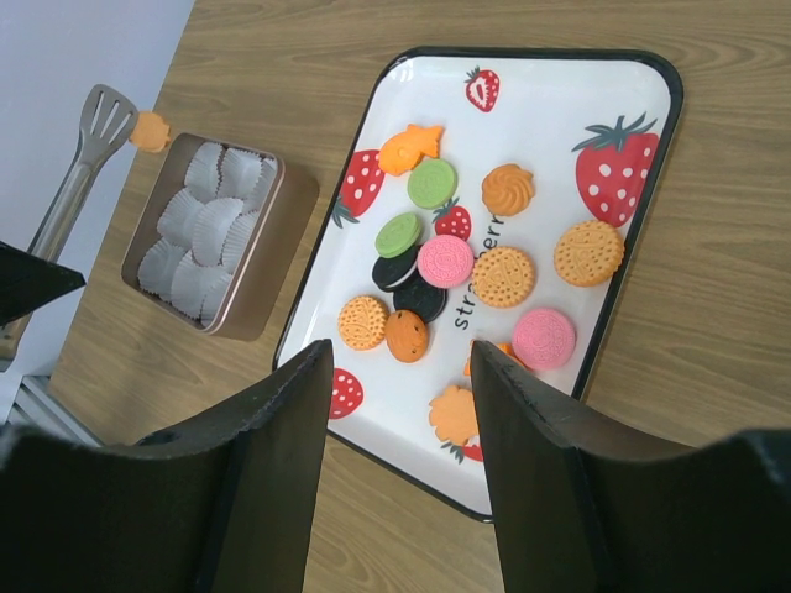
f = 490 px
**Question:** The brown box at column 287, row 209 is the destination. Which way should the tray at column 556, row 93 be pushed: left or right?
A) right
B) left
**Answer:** B

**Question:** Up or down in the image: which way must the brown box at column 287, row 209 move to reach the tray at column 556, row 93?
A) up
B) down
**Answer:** A

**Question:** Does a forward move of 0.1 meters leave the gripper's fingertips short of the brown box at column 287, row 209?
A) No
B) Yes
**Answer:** B

